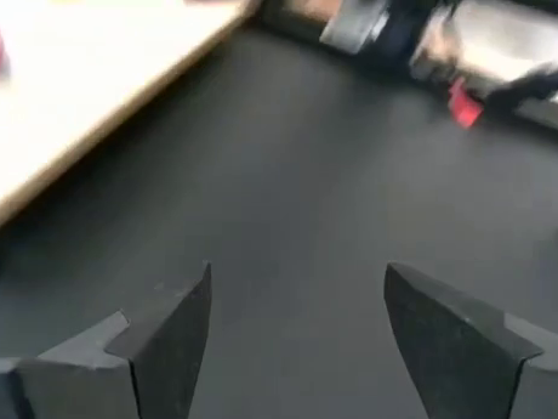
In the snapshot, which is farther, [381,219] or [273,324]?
[381,219]

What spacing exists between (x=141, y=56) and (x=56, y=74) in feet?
0.217

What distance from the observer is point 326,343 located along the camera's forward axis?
0.232m

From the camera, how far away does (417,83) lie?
1.524ft

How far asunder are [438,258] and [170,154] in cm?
21.8

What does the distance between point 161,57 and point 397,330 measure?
290 mm

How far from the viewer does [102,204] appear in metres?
0.259

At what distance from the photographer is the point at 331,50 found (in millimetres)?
469

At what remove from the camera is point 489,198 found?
0.357 m

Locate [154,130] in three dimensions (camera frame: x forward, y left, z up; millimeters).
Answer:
(319, 102, 65)

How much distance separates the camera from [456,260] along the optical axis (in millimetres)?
299

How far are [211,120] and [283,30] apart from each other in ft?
0.653

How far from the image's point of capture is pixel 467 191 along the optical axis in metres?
0.356

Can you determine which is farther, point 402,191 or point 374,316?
point 402,191

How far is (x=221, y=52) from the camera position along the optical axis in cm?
42.1

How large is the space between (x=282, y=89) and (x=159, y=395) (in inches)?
14.45

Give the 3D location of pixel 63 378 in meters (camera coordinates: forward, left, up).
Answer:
(0.040, 0.023, -0.018)

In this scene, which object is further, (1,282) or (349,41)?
(349,41)

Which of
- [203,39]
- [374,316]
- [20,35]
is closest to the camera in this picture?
[374,316]

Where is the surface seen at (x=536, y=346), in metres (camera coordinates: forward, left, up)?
(0.063, -0.041, -0.022)

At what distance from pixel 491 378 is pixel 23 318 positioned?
0.220 metres

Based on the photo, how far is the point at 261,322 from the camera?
0.759 feet

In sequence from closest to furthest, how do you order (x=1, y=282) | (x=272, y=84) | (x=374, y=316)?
(x=1, y=282)
(x=374, y=316)
(x=272, y=84)
